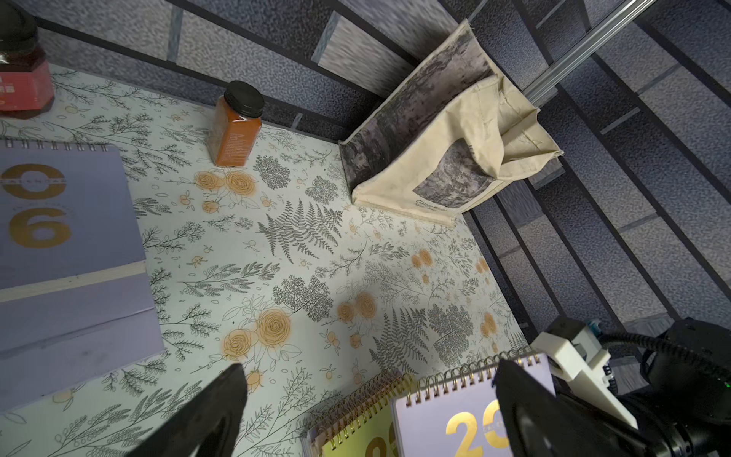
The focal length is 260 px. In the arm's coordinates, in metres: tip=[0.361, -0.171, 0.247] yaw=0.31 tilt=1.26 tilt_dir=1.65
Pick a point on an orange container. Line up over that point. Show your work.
Orange container: at (237, 118)
Going straight down, the gripper lands at: (222, 429)
Error right in the picture ≈ -0.102 m, after correcting for the viewing angle (in raw pixels, the point is right of the landing spot)
Error up in the picture ≈ 0.272 m
Picture right, in the arm's axes = (cos(yaw), sin(yaw)) = (cos(0.31), sin(0.31)) = (0.952, 0.305)
Picture up, in the arm's axes = (-sin(yaw), cos(yaw)) = (-0.305, 0.952)
Move = error right * picture right + error up * picture up = -0.102 * (0.952, 0.305) + 0.272 * (-0.305, 0.952) = (-0.180, 0.228) m
Goal = tip + move = (0.361, -0.171) + (-0.180, 0.228) = (0.181, 0.057) m
Length of the move = sqrt((-0.180)^2 + 0.228^2) = 0.290 m
Lined up before moving (within 0.02 m)? 0.290 >= 0.02, so no
